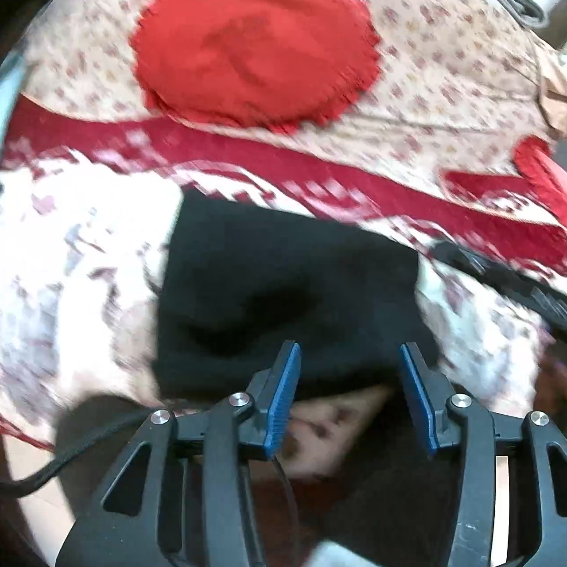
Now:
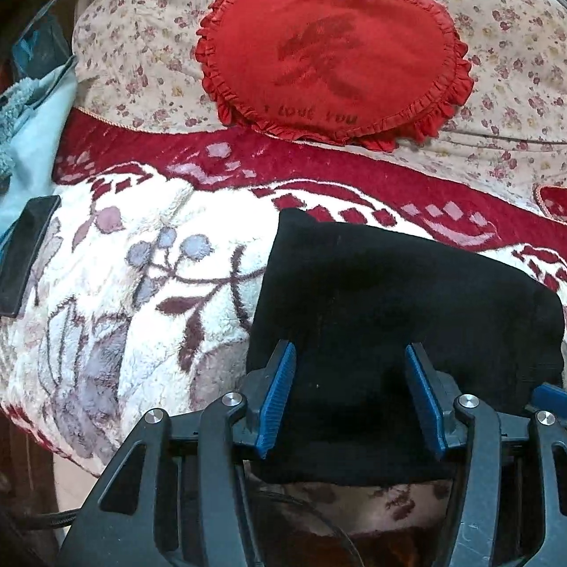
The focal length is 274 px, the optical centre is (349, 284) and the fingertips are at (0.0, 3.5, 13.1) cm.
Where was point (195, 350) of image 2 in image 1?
[116, 308]
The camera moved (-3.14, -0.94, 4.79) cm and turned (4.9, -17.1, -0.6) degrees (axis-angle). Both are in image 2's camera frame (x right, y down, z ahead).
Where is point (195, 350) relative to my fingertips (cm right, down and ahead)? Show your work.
Match in image 1: (116, 308)
Lens distortion: too large to triangulate
Depth ≈ 14.8 cm
Right of the camera ≈ -9.6 cm
Down from the camera ≈ 4.1 cm
From the fingertips = (right, down, depth) - fingertips = (-9.6, 4.1, 14.8) - (0.0, 3.5, 13.1) = (-9.6, 0.6, 1.7) cm
Between the fingers? no
